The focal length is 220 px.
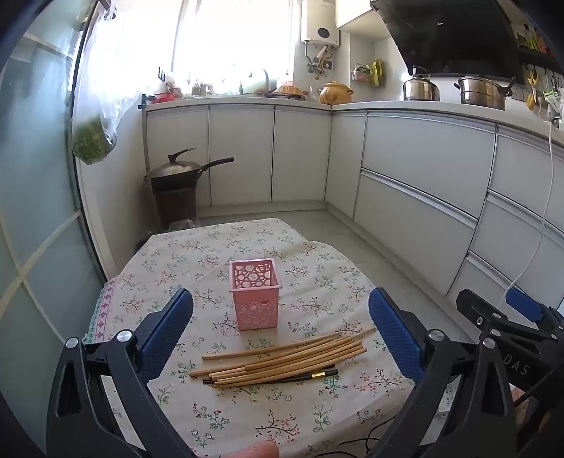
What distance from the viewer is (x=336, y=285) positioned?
46.5cm

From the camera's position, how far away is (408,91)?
34.02 inches

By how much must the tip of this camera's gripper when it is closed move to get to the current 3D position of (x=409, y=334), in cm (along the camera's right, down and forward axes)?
(5.2, 0.8, -6.0)

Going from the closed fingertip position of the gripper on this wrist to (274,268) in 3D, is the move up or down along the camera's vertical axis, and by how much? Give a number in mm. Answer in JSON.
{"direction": "down", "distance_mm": 27}

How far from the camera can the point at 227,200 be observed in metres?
1.403

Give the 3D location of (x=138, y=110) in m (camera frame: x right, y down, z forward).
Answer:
(-0.796, -0.659, 0.865)

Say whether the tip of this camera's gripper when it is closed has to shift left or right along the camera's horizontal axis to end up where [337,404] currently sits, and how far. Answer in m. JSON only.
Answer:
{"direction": "right", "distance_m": 0.075}

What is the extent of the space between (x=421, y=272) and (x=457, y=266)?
0.198 m

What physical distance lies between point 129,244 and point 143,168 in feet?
1.610

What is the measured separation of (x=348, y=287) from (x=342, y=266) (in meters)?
0.078

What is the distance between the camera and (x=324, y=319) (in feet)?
1.230

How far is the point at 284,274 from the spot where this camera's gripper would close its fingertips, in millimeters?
377

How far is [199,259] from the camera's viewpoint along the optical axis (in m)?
0.516

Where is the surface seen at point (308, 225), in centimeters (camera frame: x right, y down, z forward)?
(17.1, -3.3, 139.5)

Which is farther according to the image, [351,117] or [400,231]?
[351,117]

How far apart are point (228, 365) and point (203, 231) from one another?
456 mm

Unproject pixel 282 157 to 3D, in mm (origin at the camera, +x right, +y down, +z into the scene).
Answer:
(-2, -477, 1372)

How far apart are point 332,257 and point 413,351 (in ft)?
1.687

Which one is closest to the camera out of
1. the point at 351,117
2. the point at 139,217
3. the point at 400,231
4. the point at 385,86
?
the point at 400,231

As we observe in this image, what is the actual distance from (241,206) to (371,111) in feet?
3.301

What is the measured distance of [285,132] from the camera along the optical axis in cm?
130.0

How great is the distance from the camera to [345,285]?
46.2cm

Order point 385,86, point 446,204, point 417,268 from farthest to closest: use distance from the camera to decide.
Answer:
point 385,86 → point 417,268 → point 446,204

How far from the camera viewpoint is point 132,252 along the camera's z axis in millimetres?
859

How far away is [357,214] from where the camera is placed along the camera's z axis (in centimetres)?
122.3

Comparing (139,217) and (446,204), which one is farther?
(139,217)

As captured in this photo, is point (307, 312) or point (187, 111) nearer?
point (307, 312)
